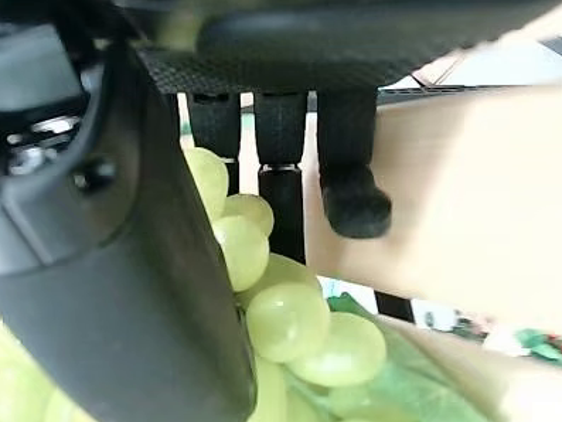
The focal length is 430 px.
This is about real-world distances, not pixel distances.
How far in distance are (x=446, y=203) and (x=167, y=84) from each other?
89 mm

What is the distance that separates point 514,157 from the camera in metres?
0.120

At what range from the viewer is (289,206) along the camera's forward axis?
151mm

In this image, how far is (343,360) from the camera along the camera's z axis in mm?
108

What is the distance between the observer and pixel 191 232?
0.059m

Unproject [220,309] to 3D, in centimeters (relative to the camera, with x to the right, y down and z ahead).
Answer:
(-1.0, 1.6, 6.8)

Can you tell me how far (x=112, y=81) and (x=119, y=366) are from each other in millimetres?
39

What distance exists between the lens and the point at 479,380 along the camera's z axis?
4.92 inches

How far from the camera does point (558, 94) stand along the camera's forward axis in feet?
0.369

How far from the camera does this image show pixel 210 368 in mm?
68

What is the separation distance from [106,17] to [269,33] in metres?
0.021

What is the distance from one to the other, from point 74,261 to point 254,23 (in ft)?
0.124

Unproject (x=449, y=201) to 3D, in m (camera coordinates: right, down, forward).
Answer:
(0.049, -0.003, 0.131)

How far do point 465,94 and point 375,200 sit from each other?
4.1 centimetres

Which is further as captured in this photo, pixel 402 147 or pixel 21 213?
pixel 402 147

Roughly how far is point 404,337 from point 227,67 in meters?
0.096

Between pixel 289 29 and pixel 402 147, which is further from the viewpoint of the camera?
pixel 402 147

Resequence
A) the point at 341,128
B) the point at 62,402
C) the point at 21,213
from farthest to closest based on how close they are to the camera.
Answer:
1. the point at 341,128
2. the point at 62,402
3. the point at 21,213

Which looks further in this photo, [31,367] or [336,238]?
[336,238]

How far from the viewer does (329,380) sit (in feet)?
0.355

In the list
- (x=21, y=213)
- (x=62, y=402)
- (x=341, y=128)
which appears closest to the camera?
(x=21, y=213)

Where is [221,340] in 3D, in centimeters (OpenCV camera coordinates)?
(-1.0, 2.1, 6.9)

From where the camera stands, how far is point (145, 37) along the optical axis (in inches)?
2.22
